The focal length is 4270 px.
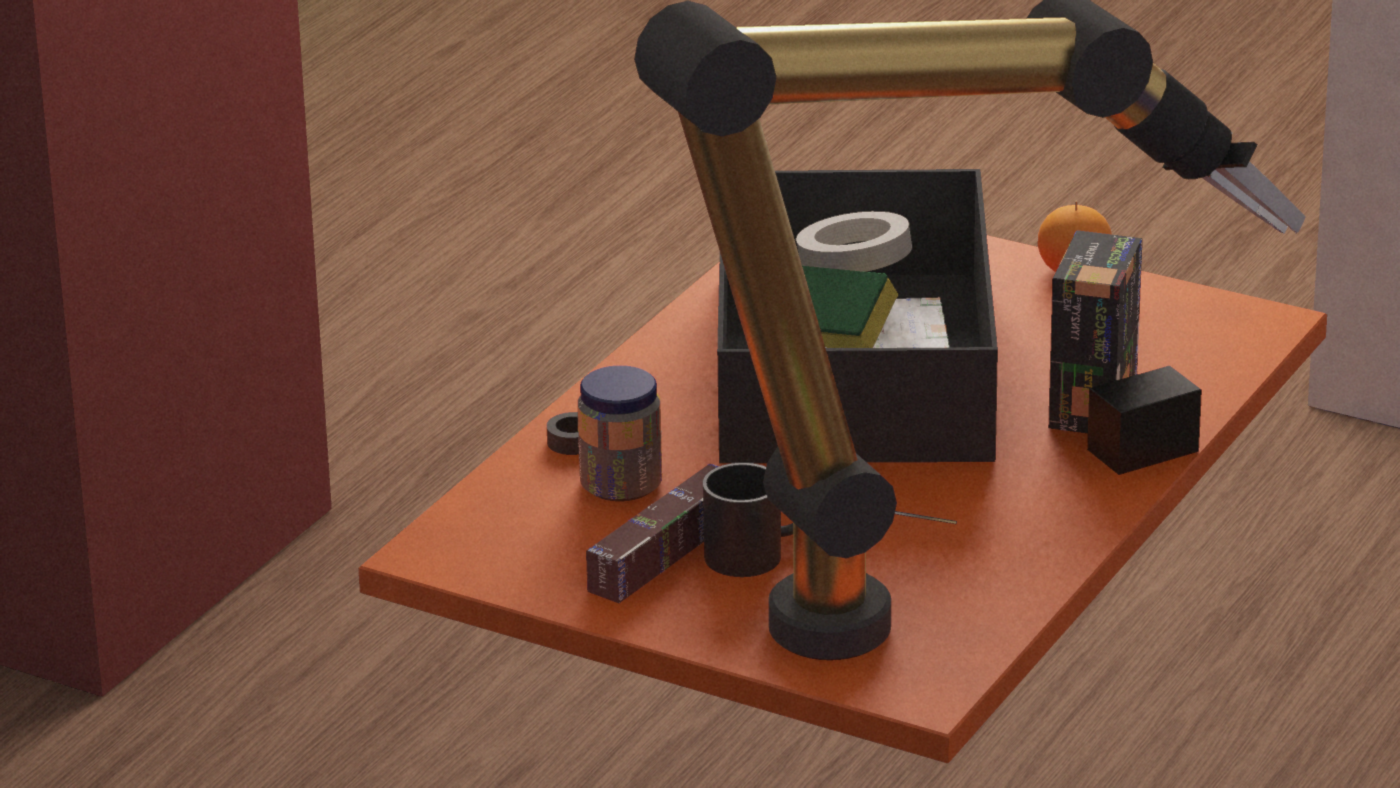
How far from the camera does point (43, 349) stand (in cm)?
509.1

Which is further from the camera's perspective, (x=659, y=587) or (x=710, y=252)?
(x=710, y=252)

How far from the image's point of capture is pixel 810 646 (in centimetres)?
370.2

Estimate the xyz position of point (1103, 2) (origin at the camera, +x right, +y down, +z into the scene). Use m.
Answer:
(0.674, -0.654, 7.125)

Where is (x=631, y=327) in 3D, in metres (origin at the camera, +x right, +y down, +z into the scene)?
(-0.099, -0.096, 6.147)

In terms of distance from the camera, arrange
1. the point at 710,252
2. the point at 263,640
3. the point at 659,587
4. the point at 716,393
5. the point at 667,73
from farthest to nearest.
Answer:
the point at 710,252, the point at 263,640, the point at 716,393, the point at 659,587, the point at 667,73

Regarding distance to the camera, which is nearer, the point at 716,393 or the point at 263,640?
the point at 716,393

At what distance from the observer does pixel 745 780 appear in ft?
16.842

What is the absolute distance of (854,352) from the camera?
3952 mm

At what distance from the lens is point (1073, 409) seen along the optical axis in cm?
404.2

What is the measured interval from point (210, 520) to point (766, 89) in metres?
2.175

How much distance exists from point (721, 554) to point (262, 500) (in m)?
1.812

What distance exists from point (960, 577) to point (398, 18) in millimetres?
3460

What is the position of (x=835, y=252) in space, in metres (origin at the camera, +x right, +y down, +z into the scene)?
(0.131, -0.137, 4.134)

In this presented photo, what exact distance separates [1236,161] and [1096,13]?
186mm

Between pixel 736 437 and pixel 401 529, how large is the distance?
1.724 meters

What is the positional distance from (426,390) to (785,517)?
2.124m

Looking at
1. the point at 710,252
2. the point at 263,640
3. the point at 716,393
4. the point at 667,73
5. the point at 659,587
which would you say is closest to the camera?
the point at 667,73

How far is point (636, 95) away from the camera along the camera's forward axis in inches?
269.07

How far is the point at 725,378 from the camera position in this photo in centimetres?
396.7

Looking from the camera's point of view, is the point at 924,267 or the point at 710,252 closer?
the point at 924,267

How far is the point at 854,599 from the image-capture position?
3711 mm

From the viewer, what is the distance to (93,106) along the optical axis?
500.4 centimetres
